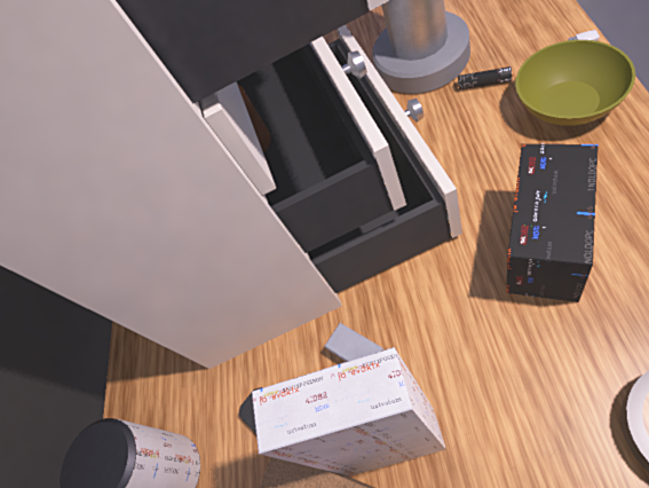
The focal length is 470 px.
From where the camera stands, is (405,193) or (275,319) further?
(405,193)

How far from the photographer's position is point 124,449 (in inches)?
15.51

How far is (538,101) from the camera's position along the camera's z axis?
559mm

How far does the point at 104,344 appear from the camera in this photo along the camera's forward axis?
660 mm

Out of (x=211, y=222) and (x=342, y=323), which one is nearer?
(x=211, y=222)

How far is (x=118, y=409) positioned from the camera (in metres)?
0.543

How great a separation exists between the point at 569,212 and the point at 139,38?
35.3cm

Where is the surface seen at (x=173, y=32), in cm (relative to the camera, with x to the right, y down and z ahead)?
(-7.8, -10.9, 24.5)

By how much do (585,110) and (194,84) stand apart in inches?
18.21

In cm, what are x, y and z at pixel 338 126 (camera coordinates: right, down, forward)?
(1.5, -12.5, 50.1)

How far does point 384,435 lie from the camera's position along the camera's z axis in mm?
302

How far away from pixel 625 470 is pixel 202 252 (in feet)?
1.240

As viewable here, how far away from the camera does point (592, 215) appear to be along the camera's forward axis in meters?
0.392

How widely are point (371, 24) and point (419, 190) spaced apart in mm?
362

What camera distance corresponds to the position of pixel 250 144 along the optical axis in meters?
0.332

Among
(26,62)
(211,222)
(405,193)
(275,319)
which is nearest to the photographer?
(26,62)

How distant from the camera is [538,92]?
563mm
